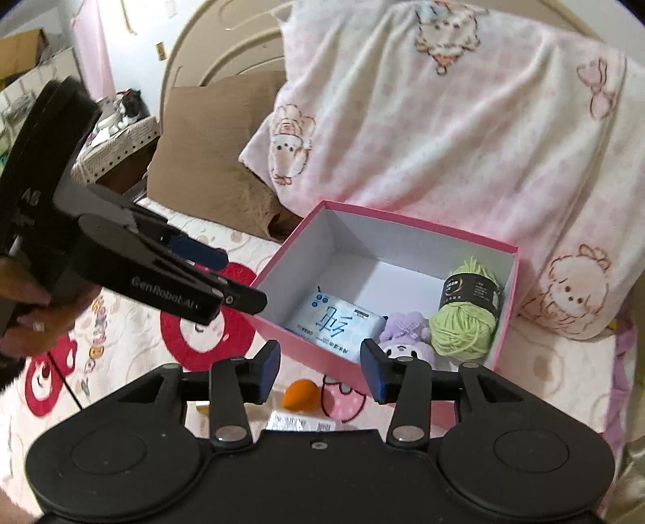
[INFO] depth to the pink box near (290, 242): 394mm
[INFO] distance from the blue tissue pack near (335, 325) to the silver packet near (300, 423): 141mm
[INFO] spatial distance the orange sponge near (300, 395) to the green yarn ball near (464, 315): 207mm
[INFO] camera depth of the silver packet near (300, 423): 310mm
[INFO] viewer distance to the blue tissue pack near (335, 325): 397mm
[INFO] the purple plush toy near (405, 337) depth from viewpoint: 342mm
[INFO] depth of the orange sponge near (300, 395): 329mm
